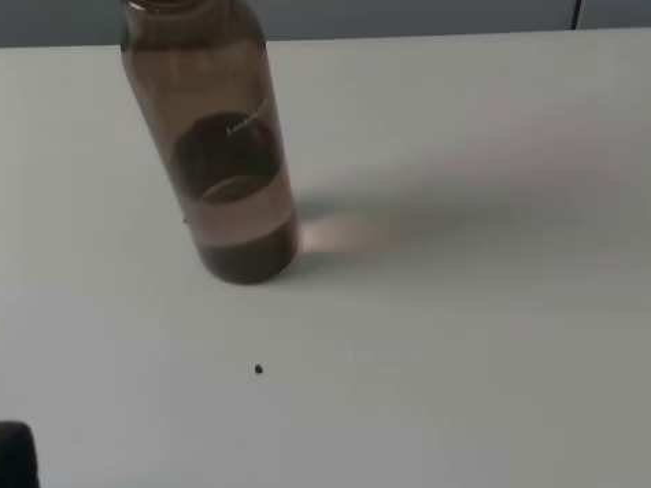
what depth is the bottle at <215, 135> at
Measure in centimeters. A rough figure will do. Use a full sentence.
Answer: The estimated depth of the bottle at <215, 135> from the camera is 39 cm.
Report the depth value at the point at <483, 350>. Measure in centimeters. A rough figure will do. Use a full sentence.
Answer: The depth of the point at <483, 350> is 46 cm.
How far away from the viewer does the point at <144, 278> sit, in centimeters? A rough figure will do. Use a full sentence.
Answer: The point at <144, 278> is at a depth of 50 cm.
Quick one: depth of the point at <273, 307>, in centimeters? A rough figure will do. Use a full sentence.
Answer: Relative to the camera, the point at <273, 307> sits at a depth of 48 cm.
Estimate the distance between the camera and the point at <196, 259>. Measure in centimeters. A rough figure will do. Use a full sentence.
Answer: In camera coordinates, the point at <196, 259> has a depth of 51 cm.
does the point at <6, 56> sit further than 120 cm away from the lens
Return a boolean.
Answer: false
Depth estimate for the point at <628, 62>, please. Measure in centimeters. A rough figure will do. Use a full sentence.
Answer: Measured from the camera, the point at <628, 62> is 58 cm away.
